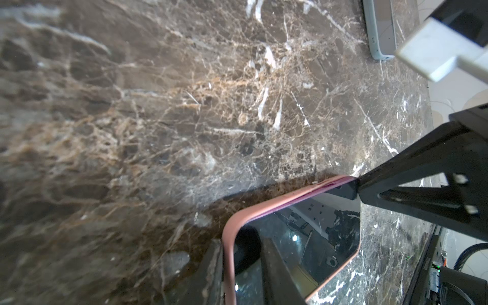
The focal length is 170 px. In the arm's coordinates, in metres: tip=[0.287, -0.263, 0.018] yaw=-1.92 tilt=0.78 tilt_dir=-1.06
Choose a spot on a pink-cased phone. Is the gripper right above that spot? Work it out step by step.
Pink-cased phone: pixel (255, 212)
Spot straight below the gripper: (240, 251)
Error right in the image ≈ 0.010 m
Error up in the image ≈ 0.019 m
Image right, in the arm's axes = (cos(yaw), sin(yaw)) = (cos(-1.92), sin(-1.92)) = (-0.342, -0.940)
Image up, in the arm's axes = (-sin(yaw), cos(yaw)) = (0.940, -0.342)
Move = error right × image right + error up × image up = 0.010 × (-0.342, -0.940) + 0.019 × (0.940, -0.342) = (0.014, -0.016) m
Target = tip + move = (0.287, -0.263) + (0.014, -0.016) = (0.301, -0.279) m
Distance to move = √(0.014² + (-0.016)²) = 0.021 m
Lined up (within 0.02 m)? 0.021 ≥ 0.02, so no
